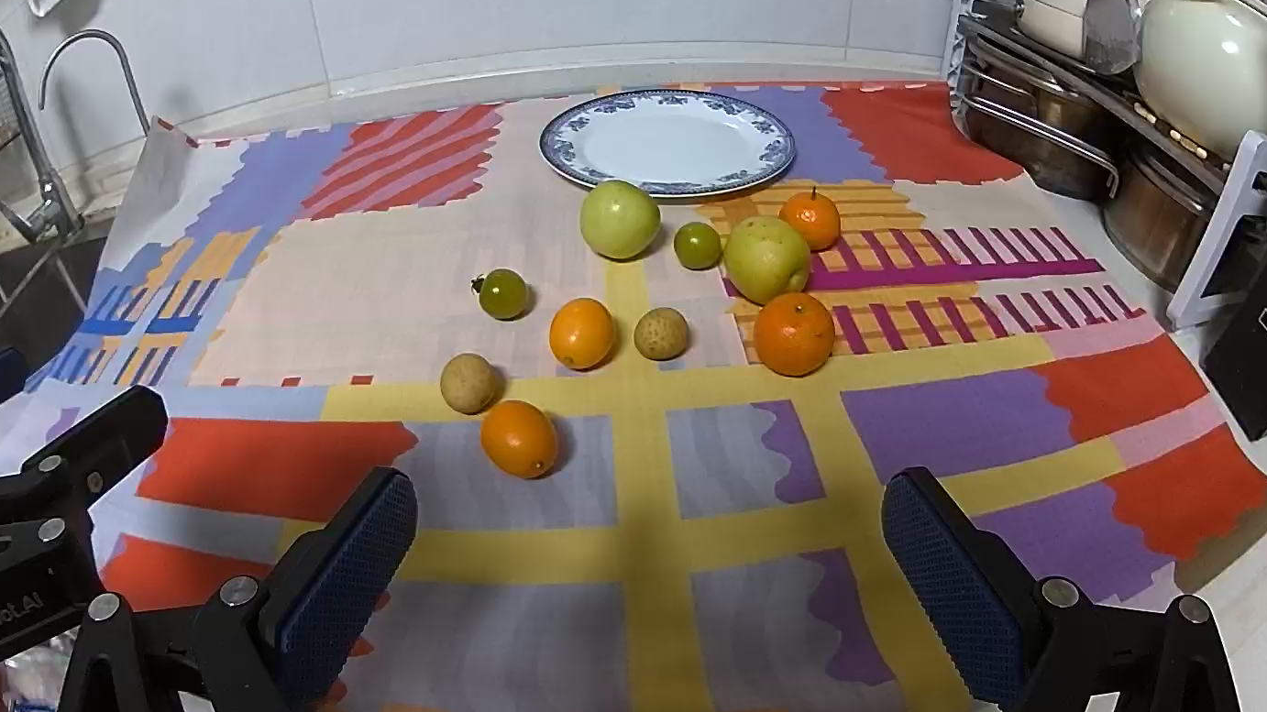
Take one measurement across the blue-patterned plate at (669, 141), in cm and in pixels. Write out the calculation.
Actual size ≈ 22.0 cm
Edges: (540, 143), (794, 143)
Apparent size = 794 - 540 = 254 px
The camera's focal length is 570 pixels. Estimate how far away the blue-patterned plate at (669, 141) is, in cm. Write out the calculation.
Depth = focal length · actual size / apparent size = 570 · 22.0 / 254 = 49.4 cm
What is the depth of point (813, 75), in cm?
57.1
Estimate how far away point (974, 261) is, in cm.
35.8
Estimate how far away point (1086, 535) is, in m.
0.19
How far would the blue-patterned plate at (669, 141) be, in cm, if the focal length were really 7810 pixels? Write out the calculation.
Depth = focal length · actual size / apparent size = 7810 · 22.0 / 254 = 676.5 cm
